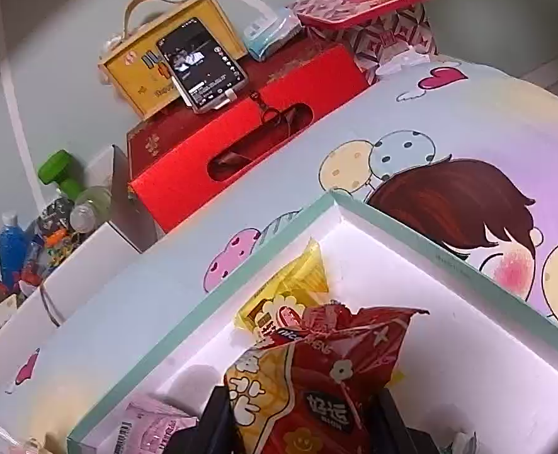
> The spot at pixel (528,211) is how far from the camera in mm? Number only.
211
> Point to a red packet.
(321,418)
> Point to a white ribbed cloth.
Not visible.
